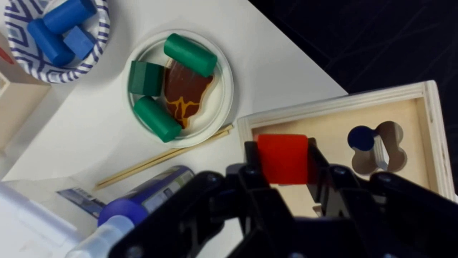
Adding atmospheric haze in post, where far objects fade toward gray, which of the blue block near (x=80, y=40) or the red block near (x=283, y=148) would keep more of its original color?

The red block.

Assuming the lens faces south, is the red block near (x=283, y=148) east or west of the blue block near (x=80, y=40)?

West.

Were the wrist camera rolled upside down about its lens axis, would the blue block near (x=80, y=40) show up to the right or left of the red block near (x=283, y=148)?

Right.

